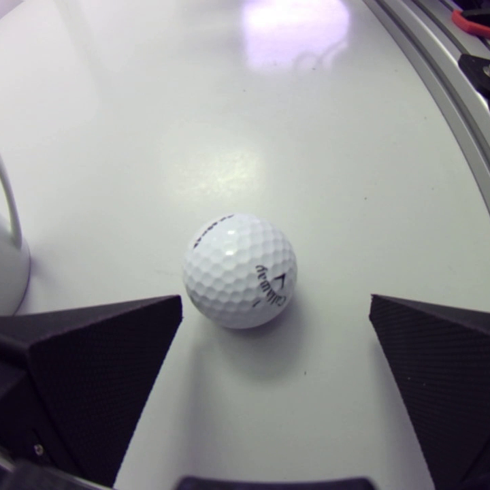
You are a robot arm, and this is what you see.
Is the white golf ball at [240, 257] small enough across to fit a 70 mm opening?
Yes
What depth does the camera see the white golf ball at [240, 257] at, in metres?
Close to 0.095 m.
